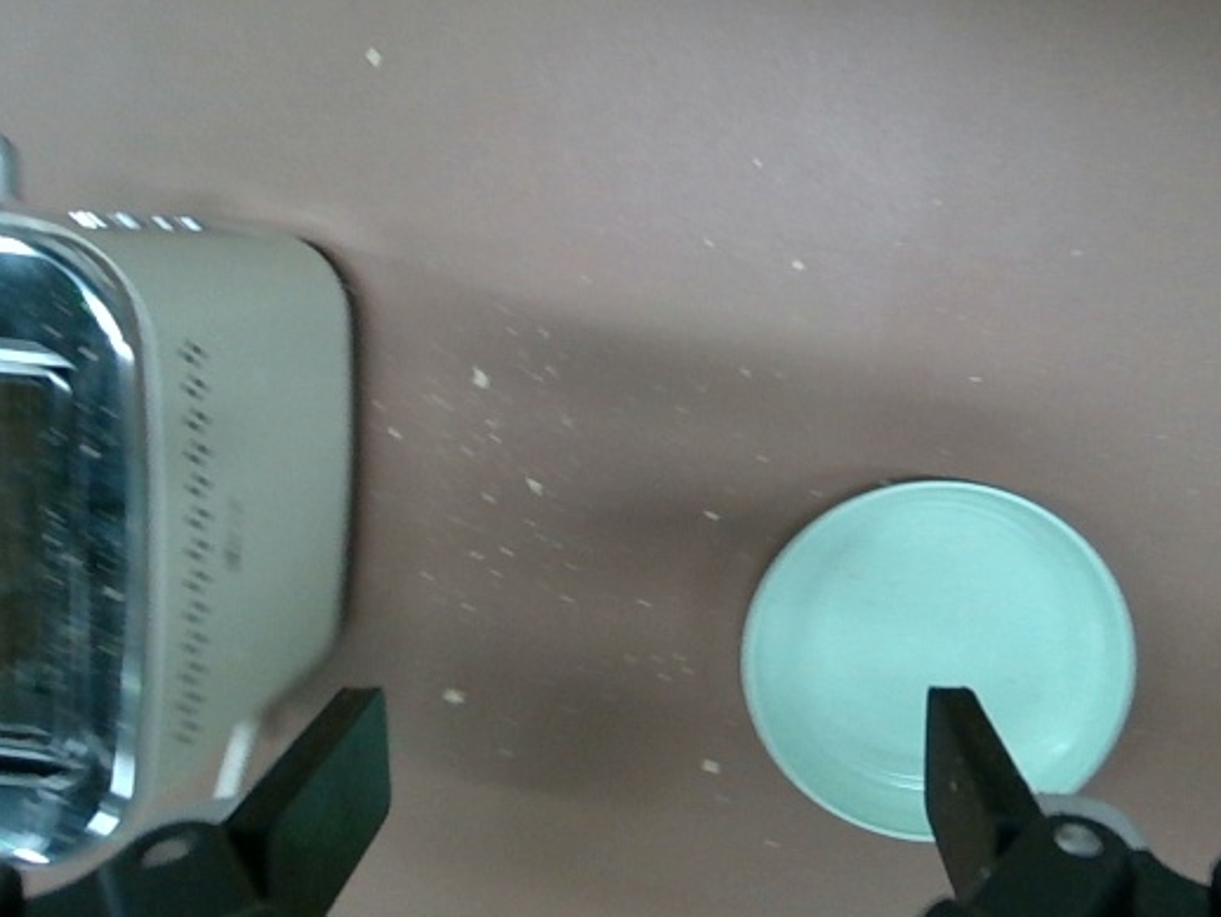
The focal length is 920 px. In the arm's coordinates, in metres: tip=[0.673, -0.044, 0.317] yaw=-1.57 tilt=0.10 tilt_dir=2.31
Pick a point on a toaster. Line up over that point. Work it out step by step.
Toaster: at (156, 361)
Spot straight below the gripper: (745, 381)
Offset right in the picture ≈ -0.206 m
Offset up in the picture ≈ 0.040 m
Picture right, in the arm's axes = (cos(yaw), sin(yaw)) = (cos(-1.57), sin(-1.57)) = (0.001, -1.000)
Picture up, in the arm's axes = (-sin(yaw), cos(yaw)) = (1.000, 0.001)
Move = offset right · picture right + offset up · picture up = -0.206 · (0.001, -1.000) + 0.040 · (1.000, 0.001) = (0.040, 0.206) m
Target = tip + move = (0.673, -0.044) + (0.040, 0.206) = (0.713, 0.162) m
Length of the move = √(0.040² + 0.206²) = 0.210 m
Lined up already (within 0.02 m)? 0.210 ≥ 0.02, so no
